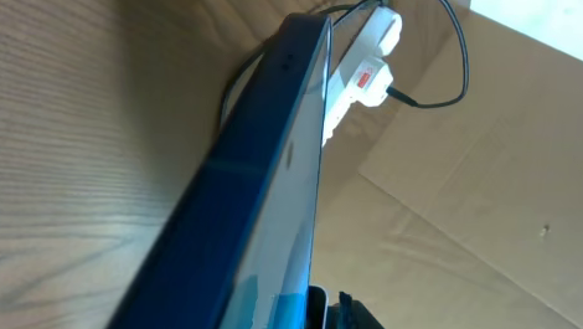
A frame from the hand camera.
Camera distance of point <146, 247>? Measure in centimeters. About 37.9 centimeters.
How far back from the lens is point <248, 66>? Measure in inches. About 13.2 inches.
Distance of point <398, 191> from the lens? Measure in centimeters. About 84.9 centimeters.
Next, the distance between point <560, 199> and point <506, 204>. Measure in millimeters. About 88 millimeters.
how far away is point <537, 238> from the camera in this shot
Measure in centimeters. About 74.3 centimeters.
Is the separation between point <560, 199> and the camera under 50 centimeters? No.
